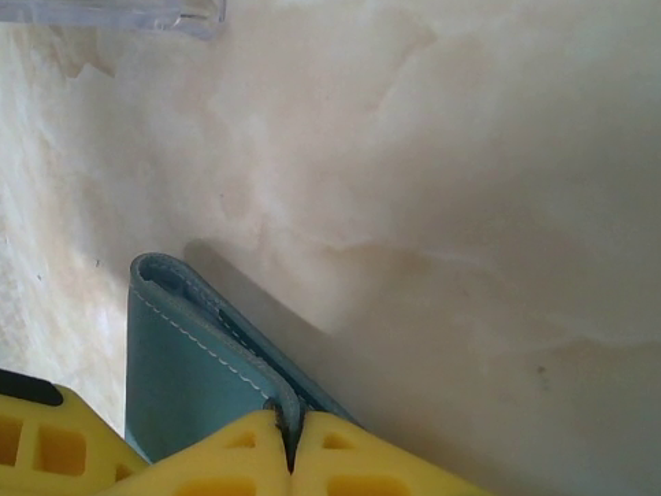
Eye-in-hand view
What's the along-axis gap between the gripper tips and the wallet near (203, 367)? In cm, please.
1.7 cm along the approach axis.
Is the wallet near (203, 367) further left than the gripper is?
Yes
